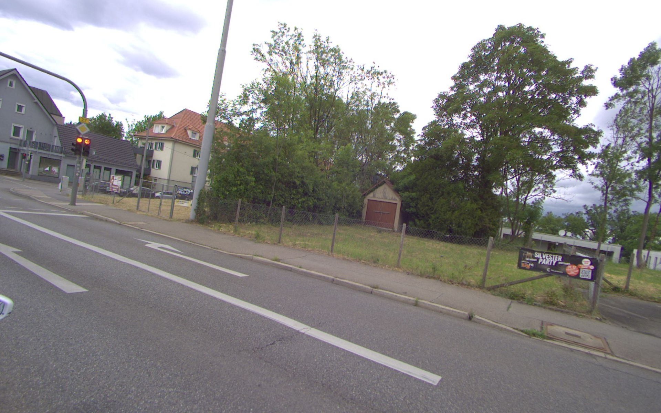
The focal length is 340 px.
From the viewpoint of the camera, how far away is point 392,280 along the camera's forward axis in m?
8.58

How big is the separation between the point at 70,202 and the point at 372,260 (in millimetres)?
16591

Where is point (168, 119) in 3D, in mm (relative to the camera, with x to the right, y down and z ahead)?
(-27363, -15518, 56796)

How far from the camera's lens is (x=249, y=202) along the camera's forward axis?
53.8ft

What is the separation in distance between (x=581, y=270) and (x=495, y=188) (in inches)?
738

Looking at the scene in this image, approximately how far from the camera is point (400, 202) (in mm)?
25935

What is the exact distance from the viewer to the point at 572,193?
34303 mm

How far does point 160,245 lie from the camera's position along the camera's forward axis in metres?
9.47

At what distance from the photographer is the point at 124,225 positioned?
12583 millimetres

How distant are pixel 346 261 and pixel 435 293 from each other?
3.21 metres

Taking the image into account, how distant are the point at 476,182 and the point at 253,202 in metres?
16.2

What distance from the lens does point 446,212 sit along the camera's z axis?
24008 millimetres

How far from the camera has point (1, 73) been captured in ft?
129

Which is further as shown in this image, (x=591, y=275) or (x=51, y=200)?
(x=51, y=200)

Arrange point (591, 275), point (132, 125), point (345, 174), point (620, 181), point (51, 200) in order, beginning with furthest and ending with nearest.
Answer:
point (132, 125)
point (620, 181)
point (345, 174)
point (51, 200)
point (591, 275)

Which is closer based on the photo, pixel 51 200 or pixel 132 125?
pixel 51 200

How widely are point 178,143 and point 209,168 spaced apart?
142 ft

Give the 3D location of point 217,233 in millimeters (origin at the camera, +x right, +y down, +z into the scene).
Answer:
(-4378, 658, 12970)

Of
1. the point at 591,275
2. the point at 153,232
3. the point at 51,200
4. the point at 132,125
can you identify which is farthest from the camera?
the point at 132,125

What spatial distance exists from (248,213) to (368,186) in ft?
48.8

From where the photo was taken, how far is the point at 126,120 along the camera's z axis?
64.1m

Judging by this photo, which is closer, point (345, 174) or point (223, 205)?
point (223, 205)

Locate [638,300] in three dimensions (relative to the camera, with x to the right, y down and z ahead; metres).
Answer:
(9.57, 2.55, 10.59)
